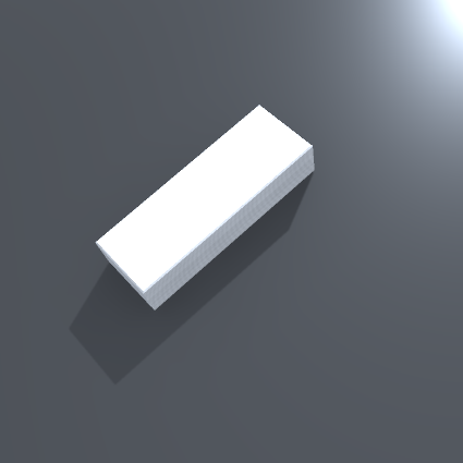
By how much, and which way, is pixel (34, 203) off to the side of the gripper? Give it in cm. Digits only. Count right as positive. -7.7
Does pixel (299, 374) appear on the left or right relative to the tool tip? right
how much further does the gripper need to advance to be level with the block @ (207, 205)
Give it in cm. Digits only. 14.9
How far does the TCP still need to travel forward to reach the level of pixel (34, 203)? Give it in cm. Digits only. 18.7
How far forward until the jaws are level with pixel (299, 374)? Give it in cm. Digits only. 12.9
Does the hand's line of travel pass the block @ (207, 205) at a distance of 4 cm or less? No
